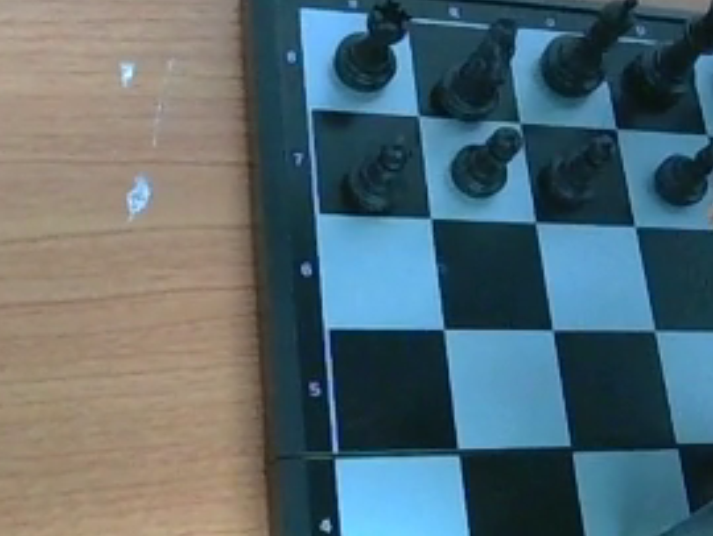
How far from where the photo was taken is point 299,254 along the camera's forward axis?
269mm

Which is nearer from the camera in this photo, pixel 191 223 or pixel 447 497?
pixel 447 497

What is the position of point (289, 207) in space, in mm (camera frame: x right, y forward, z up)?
(-18, 273, 16)

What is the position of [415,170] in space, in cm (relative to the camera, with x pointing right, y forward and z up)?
(1.6, 28.8, 2.7)

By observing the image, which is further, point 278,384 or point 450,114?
point 450,114

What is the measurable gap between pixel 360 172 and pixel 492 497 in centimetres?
9.0

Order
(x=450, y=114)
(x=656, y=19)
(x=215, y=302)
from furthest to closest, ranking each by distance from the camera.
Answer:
1. (x=656, y=19)
2. (x=450, y=114)
3. (x=215, y=302)

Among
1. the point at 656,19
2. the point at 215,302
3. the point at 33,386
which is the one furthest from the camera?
the point at 656,19

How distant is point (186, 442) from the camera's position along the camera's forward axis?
0.26m

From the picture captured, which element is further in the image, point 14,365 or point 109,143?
point 109,143

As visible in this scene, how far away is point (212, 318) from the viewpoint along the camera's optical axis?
0.894 feet

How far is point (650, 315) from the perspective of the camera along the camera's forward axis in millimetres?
294

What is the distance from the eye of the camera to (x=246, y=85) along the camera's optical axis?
0.966 feet

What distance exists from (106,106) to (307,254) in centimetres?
7.2

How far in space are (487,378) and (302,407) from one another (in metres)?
0.05

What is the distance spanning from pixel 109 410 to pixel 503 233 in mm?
117

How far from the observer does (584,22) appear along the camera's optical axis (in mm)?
326

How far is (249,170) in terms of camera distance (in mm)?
287

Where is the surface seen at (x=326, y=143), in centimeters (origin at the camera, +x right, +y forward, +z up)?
(-0.9, 28.3, 3.4)

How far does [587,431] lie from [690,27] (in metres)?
0.12

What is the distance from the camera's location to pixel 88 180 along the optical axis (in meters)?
0.28

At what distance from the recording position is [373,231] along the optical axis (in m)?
0.28

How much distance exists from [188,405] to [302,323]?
3.6 cm
